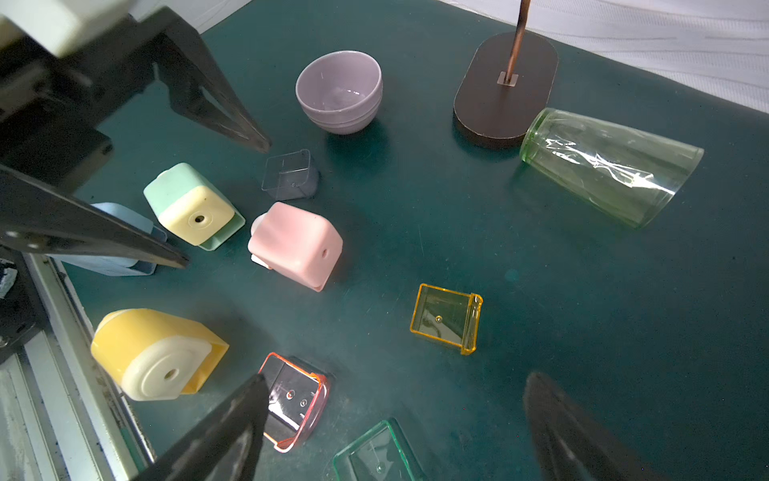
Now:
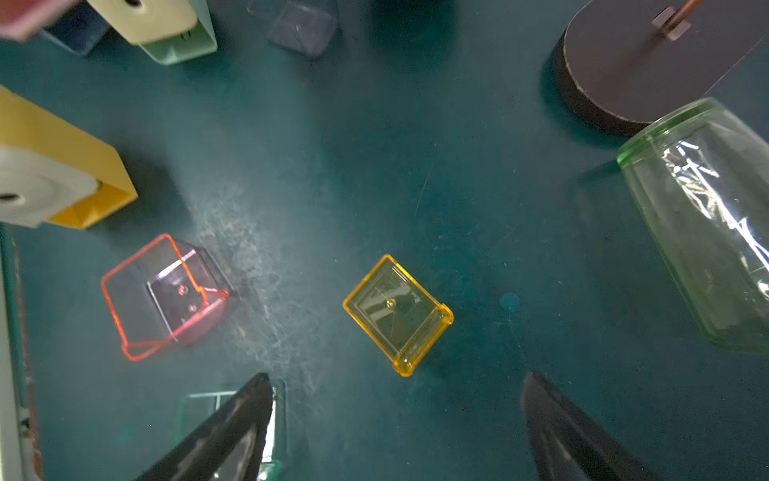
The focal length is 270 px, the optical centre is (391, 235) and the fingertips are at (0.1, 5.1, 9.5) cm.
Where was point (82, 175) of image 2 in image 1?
[203, 342]
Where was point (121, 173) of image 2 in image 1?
[214, 335]
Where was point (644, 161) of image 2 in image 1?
[537, 153]
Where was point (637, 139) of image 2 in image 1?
[525, 143]
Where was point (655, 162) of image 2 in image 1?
[542, 150]
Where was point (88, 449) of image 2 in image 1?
out of view
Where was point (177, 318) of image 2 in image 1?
[297, 415]
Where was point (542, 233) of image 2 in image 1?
[507, 223]
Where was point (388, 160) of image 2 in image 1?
[389, 231]
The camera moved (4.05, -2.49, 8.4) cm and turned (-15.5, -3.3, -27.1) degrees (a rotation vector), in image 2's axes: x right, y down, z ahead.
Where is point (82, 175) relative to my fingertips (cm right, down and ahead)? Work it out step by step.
Match in image 1: (203, 342)
Lens distortion: small
Without the rotation = (203, 342) rotated by (15.5, 3.3, 27.1) degrees = (219, 178)
Disparity in x = 219 - 82 = 137 px
Pixels from centre = 219 - 391 = -172 px
Depth = (focal length * move right - pixels from centre * move ahead) / disparity = (270 * 4.05 - (-172) * 8.4) / 137 = (1093.5 - (-1444.8)) / 137 = 2538.3 / 137 = 18.5 cm
Right of the camera ≈ -21.3 cm
Down from the camera ≈ -3.8 cm
Offset = (right, down, depth) - fingertips = (-21.3, -3.8, 18.5) - (0.1, 5.1, 9.5) = (-21.4, -8.9, 9.0) cm
Between the fingers? no
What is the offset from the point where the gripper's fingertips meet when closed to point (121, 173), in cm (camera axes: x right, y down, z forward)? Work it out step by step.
Match in image 1: (214, 335)
Lens distortion: small
Without the rotation = (214, 335) rotated by (15.5, 3.3, 27.1) degrees = (230, 177)
Disparity in x = 230 - 121 = 109 px
Pixels from centre = 230 - 391 = -161 px
Depth = (focal length * move right - pixels from centre * move ahead) / disparity = (270 * 4.05 - (-161) * 8.4) / 109 = (1093.5 - (-1352.4)) / 109 = 2445.9 / 109 = 22.4 cm
Right of the camera ≈ -22.5 cm
Down from the camera ≈ -4.8 cm
Offset = (right, down, depth) - fingertips = (-22.5, -4.8, 22.4) - (0.1, 5.1, 9.5) = (-22.6, -9.9, 12.9) cm
Between the fingers? no
